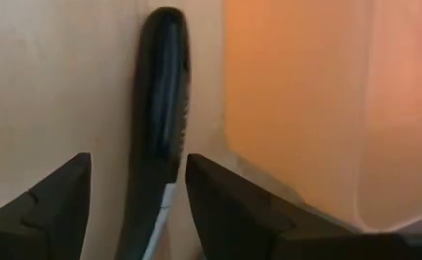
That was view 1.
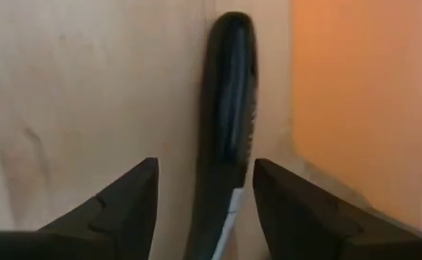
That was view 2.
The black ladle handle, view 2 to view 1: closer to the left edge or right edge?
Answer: Left edge.
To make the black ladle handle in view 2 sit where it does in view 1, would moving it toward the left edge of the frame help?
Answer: Yes.
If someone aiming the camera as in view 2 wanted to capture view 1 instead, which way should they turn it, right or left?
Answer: Right.
